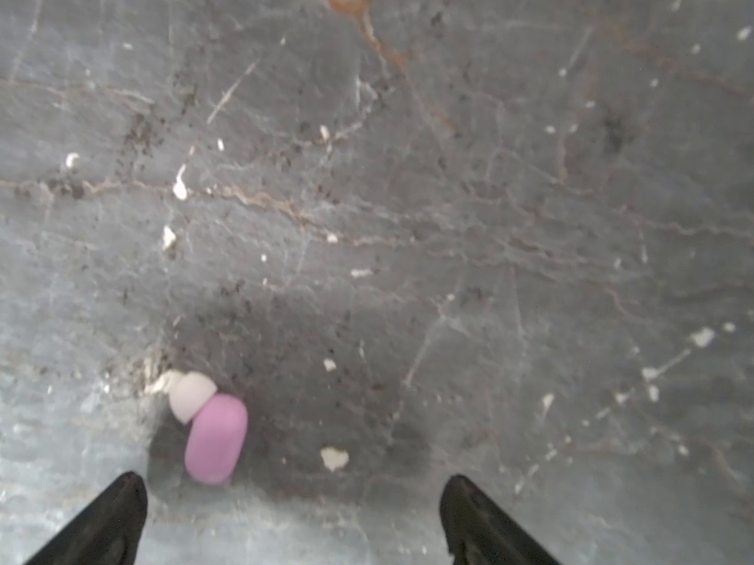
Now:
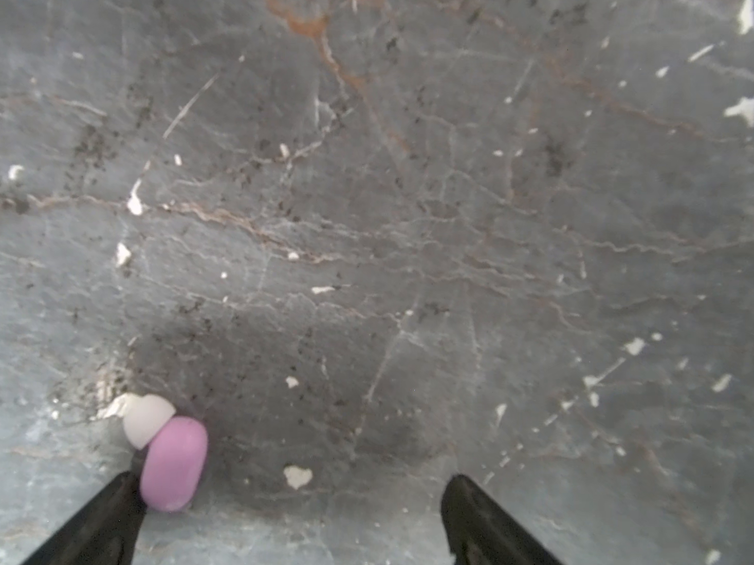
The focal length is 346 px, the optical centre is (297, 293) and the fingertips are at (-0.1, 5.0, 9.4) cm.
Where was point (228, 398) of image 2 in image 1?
[266, 378]
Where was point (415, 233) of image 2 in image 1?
[458, 215]
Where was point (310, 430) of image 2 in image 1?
[347, 413]
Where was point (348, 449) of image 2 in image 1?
[385, 434]
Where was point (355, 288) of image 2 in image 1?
[395, 271]
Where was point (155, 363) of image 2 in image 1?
[198, 343]
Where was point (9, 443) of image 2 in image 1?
[66, 413]
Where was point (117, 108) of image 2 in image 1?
[164, 95]
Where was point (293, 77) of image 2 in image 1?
[334, 58]
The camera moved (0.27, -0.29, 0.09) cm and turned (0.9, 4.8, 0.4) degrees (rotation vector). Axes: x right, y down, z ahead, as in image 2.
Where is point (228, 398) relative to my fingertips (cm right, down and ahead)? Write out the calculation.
Same point in image 1: (266, 378)
Lens distortion: small, but non-square pixels can throw off triangulation
Depth by eye ≈ 9.7 cm
Right of the camera ≈ -1.9 cm
Down from the camera ≈ 2.7 cm
Offset = (right, down, depth) − fingertips = (-1.9, 2.7, 9.7) − (-0.1, 5.0, 9.4) = (-1.8, -2.3, 0.3) cm
Between the fingers? no
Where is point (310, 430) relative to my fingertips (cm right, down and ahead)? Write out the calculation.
Same point in image 1: (347, 413)
Lens distortion: small, but non-square pixels can throw off triangulation
Depth by eye ≈ 10.1 cm
Right of the camera ≈ 0.4 cm
Down from the camera ≈ 3.8 cm
Offset = (right, down, depth) − fingertips = (0.4, 3.8, 10.1) − (-0.1, 5.0, 9.4) = (0.5, -1.2, 0.7) cm
Between the fingers? maybe
